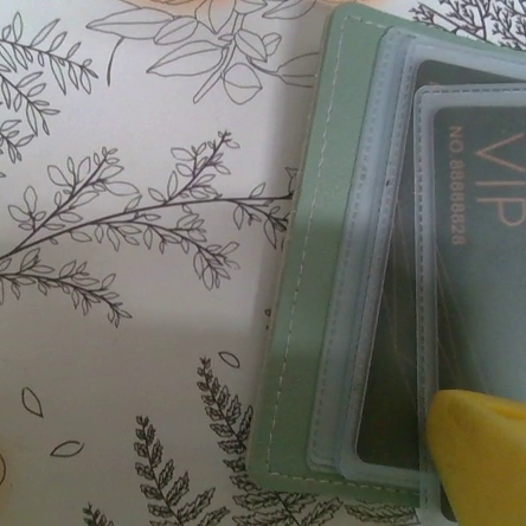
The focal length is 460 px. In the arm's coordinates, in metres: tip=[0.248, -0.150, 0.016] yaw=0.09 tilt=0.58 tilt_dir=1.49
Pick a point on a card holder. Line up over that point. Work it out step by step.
Card holder: pixel (297, 316)
Spot straight below the gripper: (202, 408)
Offset right in the image ≈ 0.020 m
Offset up in the image ≈ 0.020 m
Image right, in the arm's axes = (cos(yaw), sin(yaw)) = (cos(0.09), sin(0.09)) = (0.996, 0.090)
Image up, in the arm's axes = (-sin(yaw), cos(yaw)) = (-0.090, 0.996)
Move = offset right · image right + offset up · image up = 0.020 · (0.996, 0.090) + 0.020 · (-0.090, 0.996) = (0.018, 0.022) m
Goal = tip + move = (0.248, -0.150) + (0.018, 0.022) = (0.266, -0.128) m
Length of the move = √(0.018² + 0.022²) = 0.028 m
Lined up before moving (within 0.02 m)? 0.028 ≥ 0.02, so no
